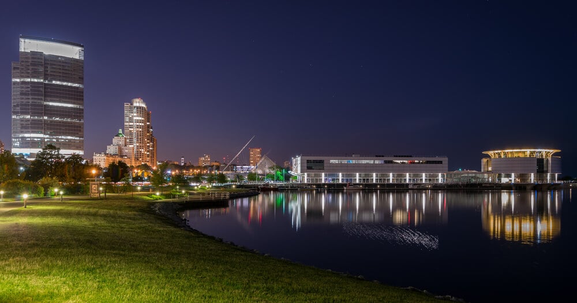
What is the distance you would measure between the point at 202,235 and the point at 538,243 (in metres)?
32.2

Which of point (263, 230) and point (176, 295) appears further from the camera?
point (263, 230)

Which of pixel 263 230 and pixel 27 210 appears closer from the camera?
pixel 27 210

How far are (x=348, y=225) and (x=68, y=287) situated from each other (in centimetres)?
3759

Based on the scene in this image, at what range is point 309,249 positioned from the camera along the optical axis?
30734 millimetres

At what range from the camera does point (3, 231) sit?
62.9ft

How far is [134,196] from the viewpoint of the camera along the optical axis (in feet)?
191

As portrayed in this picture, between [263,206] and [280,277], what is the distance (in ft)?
195

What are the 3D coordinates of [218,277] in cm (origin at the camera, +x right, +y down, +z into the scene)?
(-256, 461, 1290)

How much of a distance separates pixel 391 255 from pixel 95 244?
69.0 feet

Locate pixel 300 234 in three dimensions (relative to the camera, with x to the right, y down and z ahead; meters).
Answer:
(1.30, 9.13, 38.84)

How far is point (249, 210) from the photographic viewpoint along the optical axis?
64.1m

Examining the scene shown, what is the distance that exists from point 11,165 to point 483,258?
74.2 metres

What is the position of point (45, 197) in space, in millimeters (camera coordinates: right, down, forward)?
(-35720, 6711, 52062)

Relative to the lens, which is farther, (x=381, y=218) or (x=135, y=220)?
(x=381, y=218)

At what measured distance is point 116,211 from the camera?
113 ft

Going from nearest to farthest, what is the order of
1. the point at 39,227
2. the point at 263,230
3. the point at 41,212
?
the point at 39,227
the point at 41,212
the point at 263,230

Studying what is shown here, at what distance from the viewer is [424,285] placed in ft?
69.5

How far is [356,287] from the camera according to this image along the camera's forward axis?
1408 centimetres

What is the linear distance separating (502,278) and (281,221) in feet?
100

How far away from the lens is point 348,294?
12.5 meters

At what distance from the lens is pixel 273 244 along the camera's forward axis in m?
32.9

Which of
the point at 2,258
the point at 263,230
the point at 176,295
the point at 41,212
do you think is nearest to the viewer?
the point at 176,295
